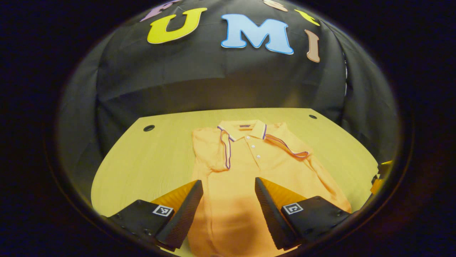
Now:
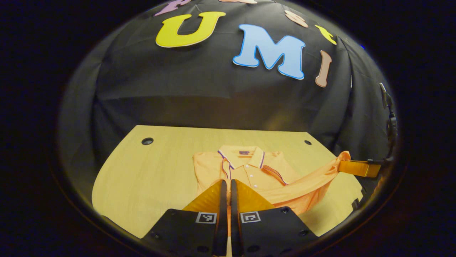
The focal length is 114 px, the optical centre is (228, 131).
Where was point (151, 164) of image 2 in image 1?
[151, 145]
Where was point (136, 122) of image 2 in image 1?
[139, 116]
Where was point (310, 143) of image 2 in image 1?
[316, 117]
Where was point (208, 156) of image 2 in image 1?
[208, 132]
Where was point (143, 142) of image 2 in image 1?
[144, 129]
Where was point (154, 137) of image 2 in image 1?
[155, 124]
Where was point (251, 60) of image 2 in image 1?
[238, 42]
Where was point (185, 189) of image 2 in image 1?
[182, 164]
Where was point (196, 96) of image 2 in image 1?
[191, 81]
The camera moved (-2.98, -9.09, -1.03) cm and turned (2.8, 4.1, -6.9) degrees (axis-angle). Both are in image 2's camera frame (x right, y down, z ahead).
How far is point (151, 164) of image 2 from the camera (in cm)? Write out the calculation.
Same point in image 1: (151, 145)
Lens distortion: too large to triangulate
Depth ~ 31.8 cm
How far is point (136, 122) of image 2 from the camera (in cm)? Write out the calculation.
Same point in image 1: (139, 116)
Lens distortion: too large to triangulate
Depth ~ 50.9 cm
